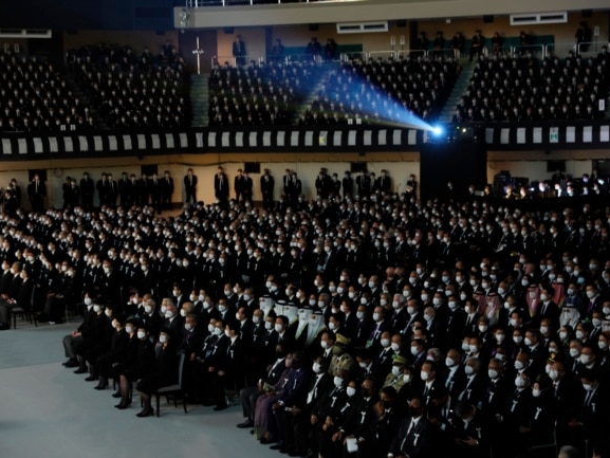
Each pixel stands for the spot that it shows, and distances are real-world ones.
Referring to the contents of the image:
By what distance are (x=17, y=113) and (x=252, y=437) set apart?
24.9 m

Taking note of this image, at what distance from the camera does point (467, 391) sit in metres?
13.4

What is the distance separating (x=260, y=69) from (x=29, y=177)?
9492 mm

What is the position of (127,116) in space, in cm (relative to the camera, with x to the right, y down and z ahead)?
(-632, -399, 3901)

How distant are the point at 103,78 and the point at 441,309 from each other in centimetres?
2621

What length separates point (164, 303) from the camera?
18.0 metres

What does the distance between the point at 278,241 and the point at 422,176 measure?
1224 cm

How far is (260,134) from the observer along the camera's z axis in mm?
38795

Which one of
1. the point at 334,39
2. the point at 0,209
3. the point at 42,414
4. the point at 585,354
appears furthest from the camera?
the point at 334,39

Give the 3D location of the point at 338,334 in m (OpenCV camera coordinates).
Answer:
(0.48, 1.51, 15.72)

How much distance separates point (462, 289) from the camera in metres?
18.2

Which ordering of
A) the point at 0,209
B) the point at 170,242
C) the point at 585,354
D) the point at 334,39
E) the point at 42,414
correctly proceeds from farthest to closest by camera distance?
the point at 334,39 → the point at 0,209 → the point at 170,242 → the point at 42,414 → the point at 585,354

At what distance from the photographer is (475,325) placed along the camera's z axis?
16253 mm

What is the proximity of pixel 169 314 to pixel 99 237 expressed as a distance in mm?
8986

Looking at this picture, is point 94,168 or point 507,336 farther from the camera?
point 94,168

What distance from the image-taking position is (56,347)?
66.6ft

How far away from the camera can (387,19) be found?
1602 inches

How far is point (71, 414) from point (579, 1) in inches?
1080

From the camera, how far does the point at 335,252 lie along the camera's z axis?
916 inches

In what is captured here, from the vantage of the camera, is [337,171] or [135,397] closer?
[135,397]

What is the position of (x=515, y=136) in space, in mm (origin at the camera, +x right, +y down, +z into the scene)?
(6692, -2926, 35027)

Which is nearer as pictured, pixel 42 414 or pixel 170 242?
pixel 42 414

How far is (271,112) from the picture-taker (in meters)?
39.2
